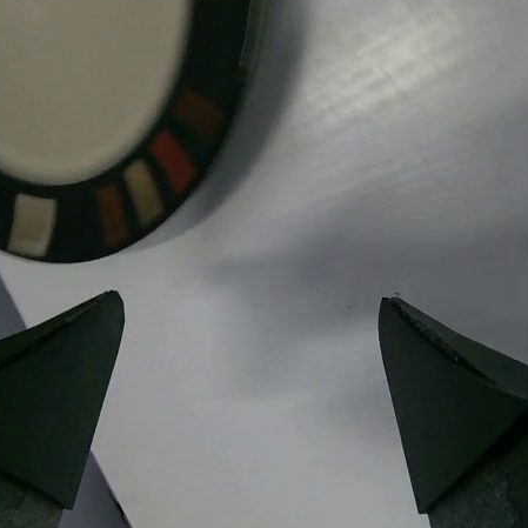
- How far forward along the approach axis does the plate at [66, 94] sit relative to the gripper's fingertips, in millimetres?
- Approximately 89 millimeters
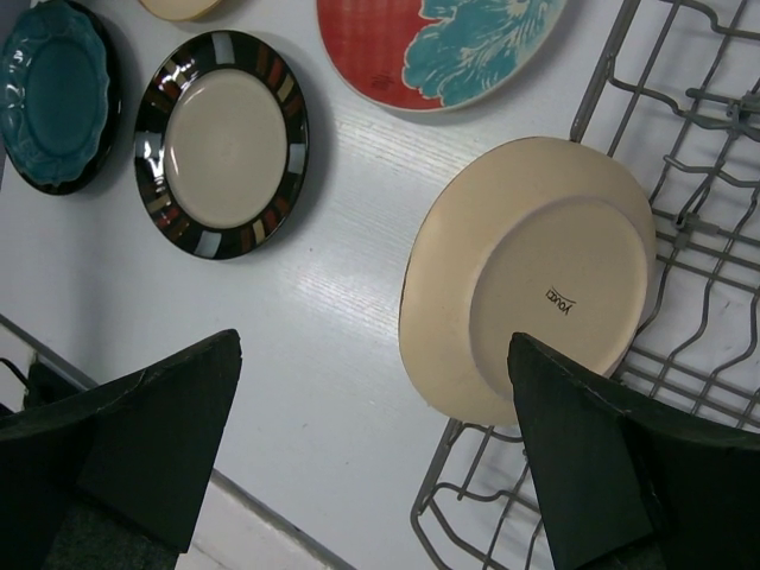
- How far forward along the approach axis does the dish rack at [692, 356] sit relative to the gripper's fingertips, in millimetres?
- Approximately 95 millimeters
